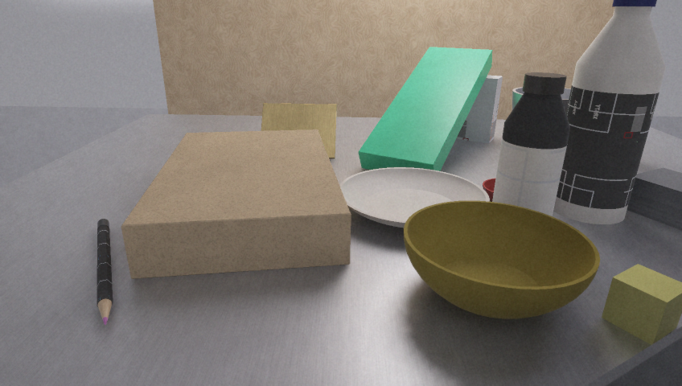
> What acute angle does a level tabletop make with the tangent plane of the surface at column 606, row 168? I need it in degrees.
About 90 degrees.
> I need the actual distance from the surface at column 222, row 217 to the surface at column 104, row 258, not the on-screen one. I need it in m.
About 0.093 metres.
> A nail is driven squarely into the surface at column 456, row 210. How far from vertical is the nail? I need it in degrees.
About 80 degrees.
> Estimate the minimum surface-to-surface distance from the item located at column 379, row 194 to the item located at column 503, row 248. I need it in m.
About 0.012 metres.
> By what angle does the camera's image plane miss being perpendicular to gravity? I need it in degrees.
About 68 degrees.
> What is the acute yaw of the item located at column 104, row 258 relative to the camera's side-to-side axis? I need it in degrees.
About 63 degrees.
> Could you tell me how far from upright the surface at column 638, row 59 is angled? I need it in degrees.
About 27 degrees.
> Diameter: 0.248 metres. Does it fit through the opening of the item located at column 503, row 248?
No.
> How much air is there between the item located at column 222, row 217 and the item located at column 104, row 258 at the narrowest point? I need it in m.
About 0.011 metres.
